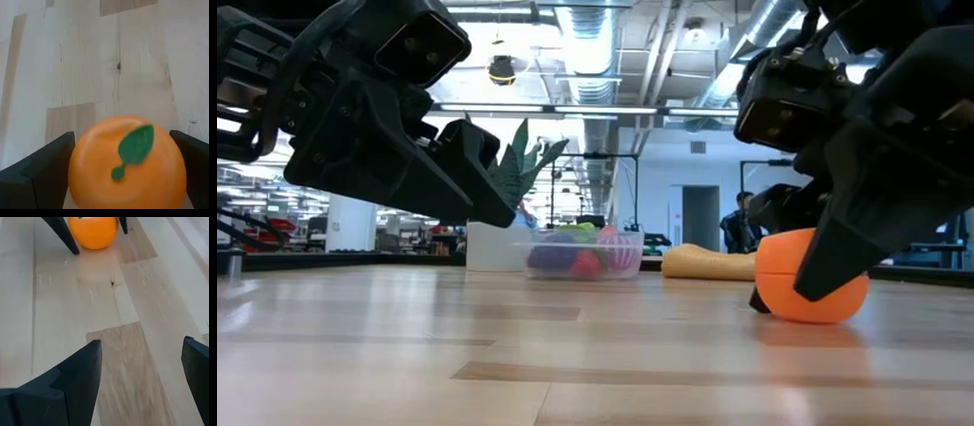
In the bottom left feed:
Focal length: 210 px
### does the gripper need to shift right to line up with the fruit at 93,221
no

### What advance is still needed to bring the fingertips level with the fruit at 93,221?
Roughly 12.8 cm ahead of the tips.

